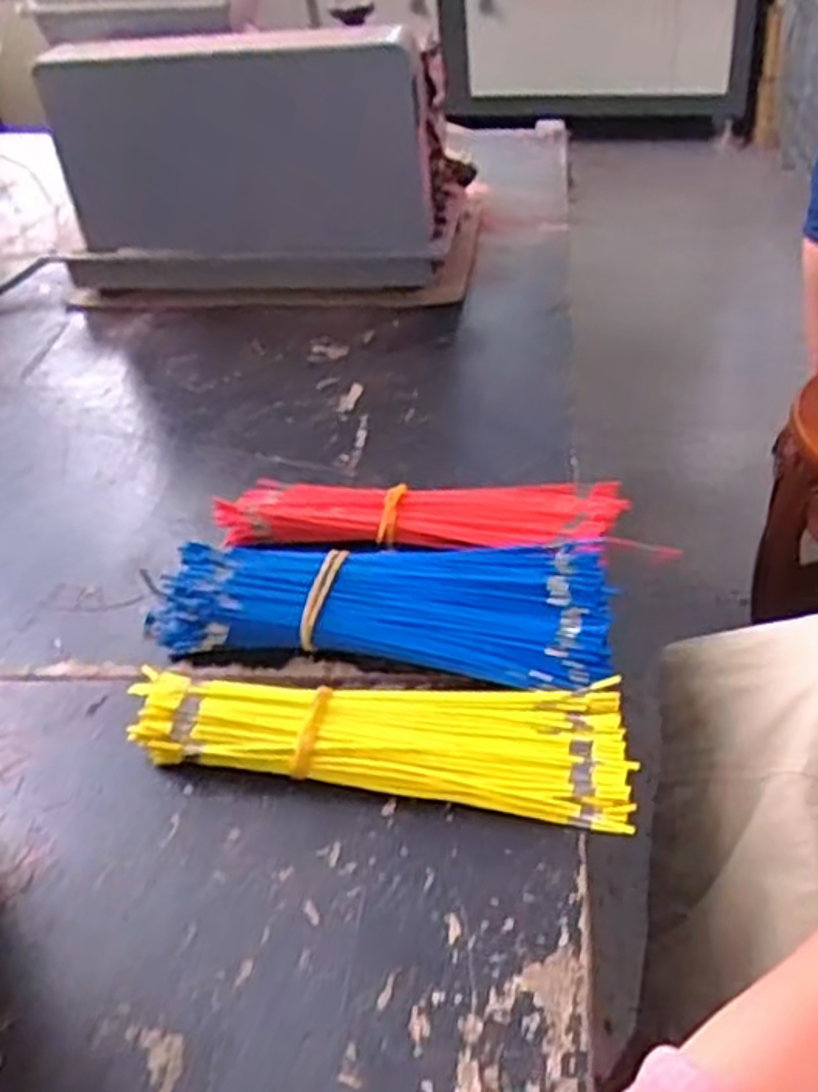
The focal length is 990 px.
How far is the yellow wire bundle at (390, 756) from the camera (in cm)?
49.0
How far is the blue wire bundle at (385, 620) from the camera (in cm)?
54.9
